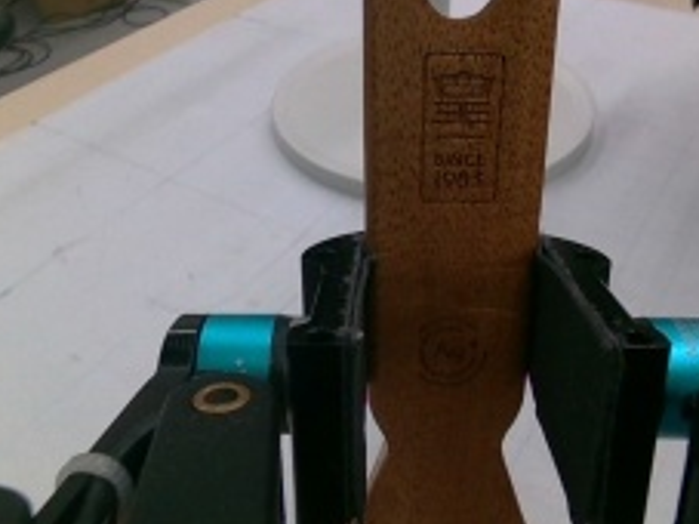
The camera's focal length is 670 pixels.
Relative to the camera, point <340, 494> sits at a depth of 7.7cm.
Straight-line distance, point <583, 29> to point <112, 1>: 210.9cm.
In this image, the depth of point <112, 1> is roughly 226.8cm.
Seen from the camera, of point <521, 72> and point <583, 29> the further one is point <583, 29>.
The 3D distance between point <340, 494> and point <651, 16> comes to 57.6cm.
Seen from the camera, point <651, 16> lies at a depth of 54.0cm.
